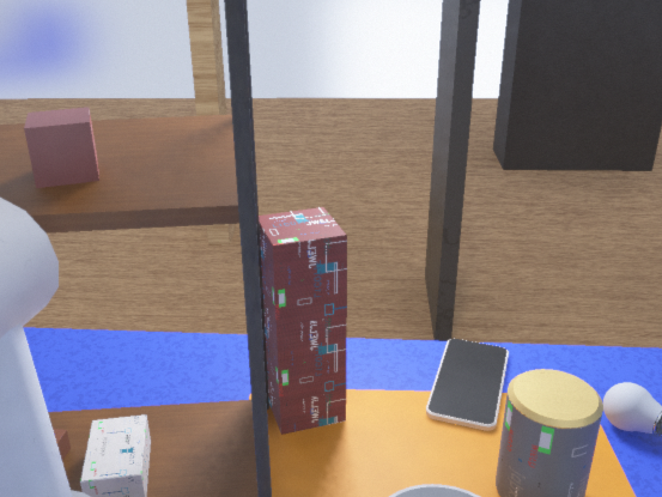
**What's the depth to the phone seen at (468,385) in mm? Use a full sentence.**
The z-distance from the camera to the phone seen at (468,385) is 744 mm.

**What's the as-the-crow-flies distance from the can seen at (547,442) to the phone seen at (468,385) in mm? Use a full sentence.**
A string stretched from the can seen at (547,442) to the phone seen at (468,385) would measure 197 mm.

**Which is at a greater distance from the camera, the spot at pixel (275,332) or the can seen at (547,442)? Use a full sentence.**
Out of the spot at pixel (275,332) and the can seen at (547,442), the one further from the camera is the spot at pixel (275,332).

